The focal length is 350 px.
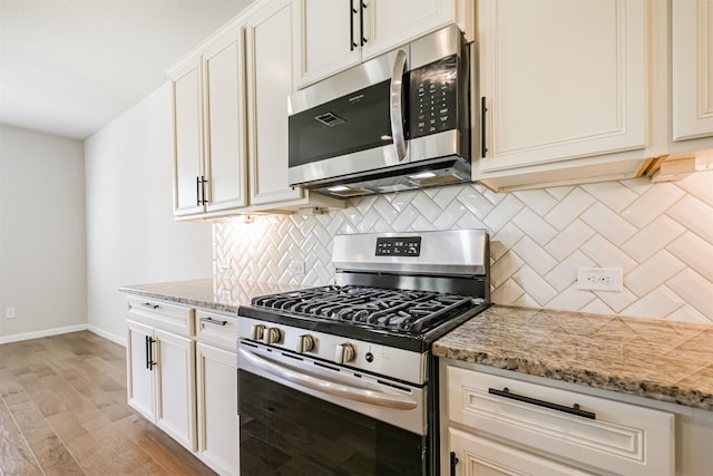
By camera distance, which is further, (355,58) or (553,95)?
(355,58)

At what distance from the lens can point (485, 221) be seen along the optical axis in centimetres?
151

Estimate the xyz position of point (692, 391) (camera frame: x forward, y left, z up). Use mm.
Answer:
(666, -642, -294)

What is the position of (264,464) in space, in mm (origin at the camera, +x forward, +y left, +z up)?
(1379, 364, -896)

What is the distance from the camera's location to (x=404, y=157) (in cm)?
128

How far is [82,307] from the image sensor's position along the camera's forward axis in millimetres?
4953

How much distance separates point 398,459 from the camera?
100 cm

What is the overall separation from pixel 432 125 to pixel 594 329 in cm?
84

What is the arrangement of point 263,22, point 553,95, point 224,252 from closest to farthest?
point 553,95
point 263,22
point 224,252

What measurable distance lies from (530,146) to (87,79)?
12.6 feet

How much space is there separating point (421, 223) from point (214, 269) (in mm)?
1833

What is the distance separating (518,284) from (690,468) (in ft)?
2.55

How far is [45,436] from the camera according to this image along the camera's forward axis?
2.24 m

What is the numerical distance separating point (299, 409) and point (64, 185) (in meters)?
5.41

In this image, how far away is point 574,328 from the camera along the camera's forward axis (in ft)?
3.61

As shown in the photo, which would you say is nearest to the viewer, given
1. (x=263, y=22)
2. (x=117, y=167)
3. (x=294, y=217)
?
(x=263, y=22)

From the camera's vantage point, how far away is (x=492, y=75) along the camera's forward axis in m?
1.19

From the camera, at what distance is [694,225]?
1123 mm

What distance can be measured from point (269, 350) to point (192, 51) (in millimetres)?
2015

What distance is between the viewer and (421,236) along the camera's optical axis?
62.5 inches

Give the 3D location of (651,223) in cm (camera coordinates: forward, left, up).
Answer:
(119, -101, 5)

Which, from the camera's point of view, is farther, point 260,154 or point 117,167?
point 117,167
